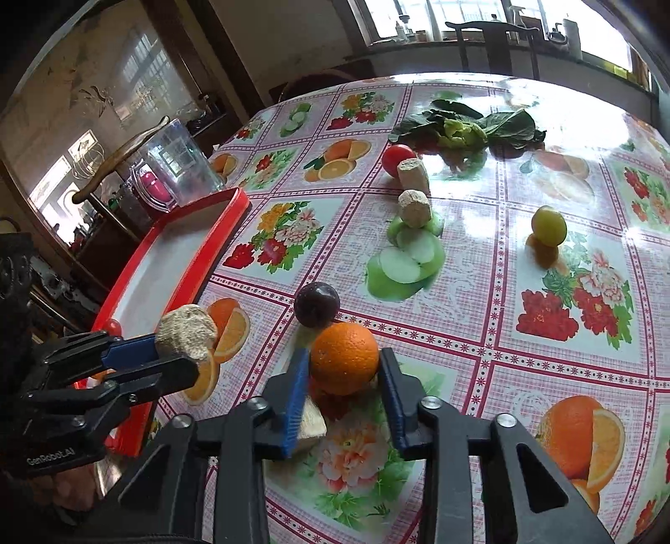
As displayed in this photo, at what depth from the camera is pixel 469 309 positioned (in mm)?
131

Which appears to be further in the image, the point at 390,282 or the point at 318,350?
the point at 390,282

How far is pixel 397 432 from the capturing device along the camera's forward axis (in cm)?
7.2

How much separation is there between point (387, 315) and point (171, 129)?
14.15 inches

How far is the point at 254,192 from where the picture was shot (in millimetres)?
309

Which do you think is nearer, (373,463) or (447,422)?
(447,422)

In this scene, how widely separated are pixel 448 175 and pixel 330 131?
0.20 m

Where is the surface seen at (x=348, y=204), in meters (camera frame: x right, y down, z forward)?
(0.006, -0.073, 0.219)

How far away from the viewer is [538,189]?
0.519ft

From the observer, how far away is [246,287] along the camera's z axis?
0.660 feet

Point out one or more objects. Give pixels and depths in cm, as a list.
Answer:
- yellow fruit (549, 226): 12.2 cm
- dark plum (316, 304): 14.5 cm
- red tomato (396, 158): 19.7 cm

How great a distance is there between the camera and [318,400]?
12.9 cm

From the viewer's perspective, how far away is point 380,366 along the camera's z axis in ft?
0.36

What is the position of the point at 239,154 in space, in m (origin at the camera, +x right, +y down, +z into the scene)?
(-0.181, -0.238, 0.388)

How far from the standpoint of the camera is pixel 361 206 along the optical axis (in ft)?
0.70

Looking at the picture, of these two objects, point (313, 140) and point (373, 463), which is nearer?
point (373, 463)

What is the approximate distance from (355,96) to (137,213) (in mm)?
711

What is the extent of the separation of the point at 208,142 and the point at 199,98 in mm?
380
